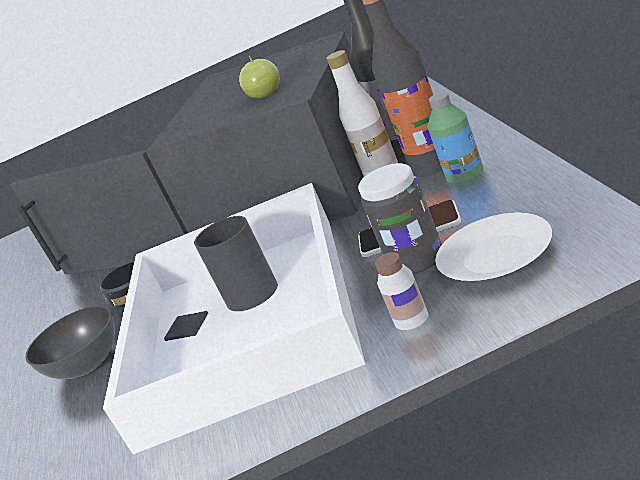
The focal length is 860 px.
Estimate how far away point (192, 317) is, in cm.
125.7
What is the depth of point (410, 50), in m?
1.30
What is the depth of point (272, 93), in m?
1.37
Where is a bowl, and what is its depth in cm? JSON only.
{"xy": [72, 340], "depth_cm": 131.4}
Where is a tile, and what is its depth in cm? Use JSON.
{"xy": [186, 326], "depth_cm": 124.1}
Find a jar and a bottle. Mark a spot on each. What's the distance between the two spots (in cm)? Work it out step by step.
Jar: at (400, 216), depth ≈ 109.5 cm
Bottle: at (453, 140), depth ≈ 128.2 cm
Gap across the image ≈ 15.2 cm
Depth gap = 128.2 - 109.5 = 18.7 cm
Distance = sqrt(gap across the image^2 + depth gap^2) = sqrt(15.2^2 + 18.7^2) = 24.1 cm
